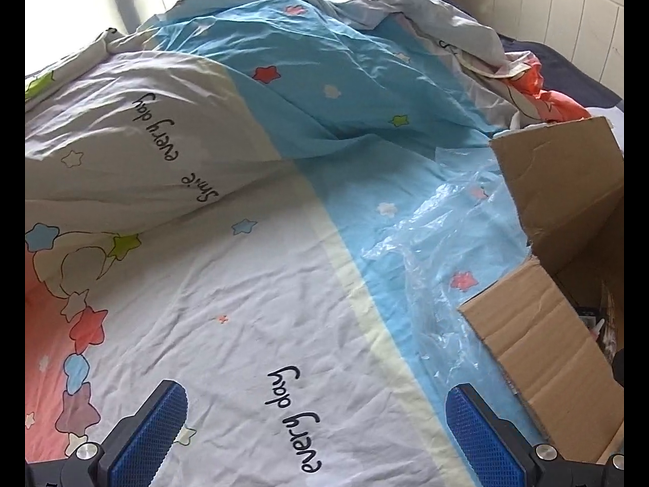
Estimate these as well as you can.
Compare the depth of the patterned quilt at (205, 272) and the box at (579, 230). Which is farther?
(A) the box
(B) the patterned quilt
B
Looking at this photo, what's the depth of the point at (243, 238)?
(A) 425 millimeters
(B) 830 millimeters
A
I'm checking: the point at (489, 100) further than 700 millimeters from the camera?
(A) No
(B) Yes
A
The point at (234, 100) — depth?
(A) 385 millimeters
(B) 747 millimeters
A
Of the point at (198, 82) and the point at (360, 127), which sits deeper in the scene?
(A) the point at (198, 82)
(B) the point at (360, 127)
B
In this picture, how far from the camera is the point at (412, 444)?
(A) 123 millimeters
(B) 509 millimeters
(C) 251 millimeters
C
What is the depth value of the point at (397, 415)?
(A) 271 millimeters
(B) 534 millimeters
A
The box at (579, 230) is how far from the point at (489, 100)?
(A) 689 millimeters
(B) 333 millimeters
B
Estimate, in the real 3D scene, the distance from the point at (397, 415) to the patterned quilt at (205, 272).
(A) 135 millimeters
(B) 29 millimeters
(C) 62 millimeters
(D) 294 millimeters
D
